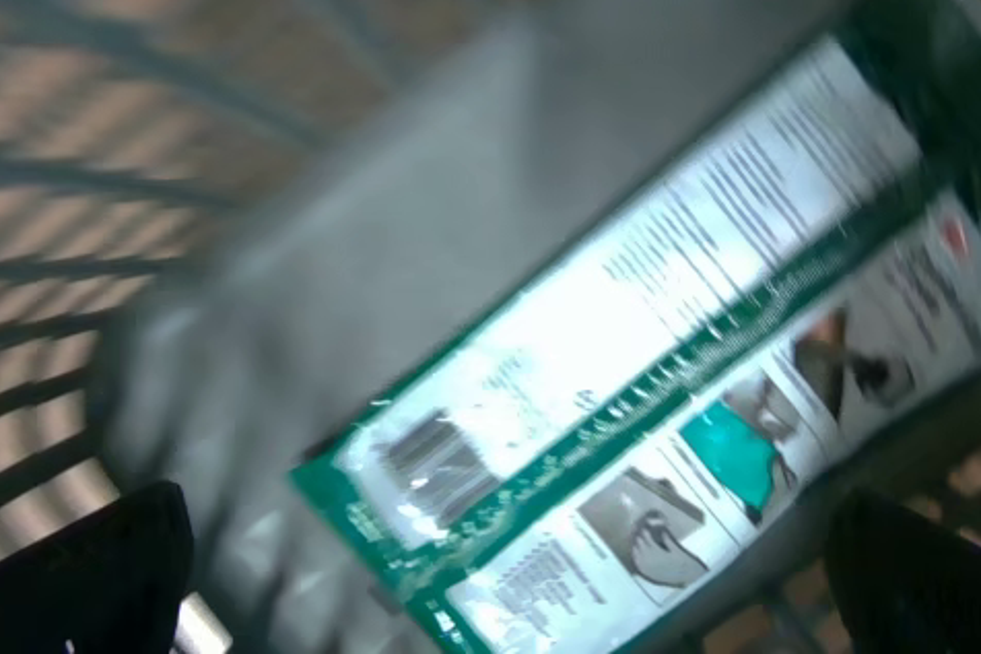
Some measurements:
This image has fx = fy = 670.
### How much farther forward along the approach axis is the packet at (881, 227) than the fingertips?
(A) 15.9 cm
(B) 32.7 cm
A

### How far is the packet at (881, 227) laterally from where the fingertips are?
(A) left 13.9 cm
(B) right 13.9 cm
B

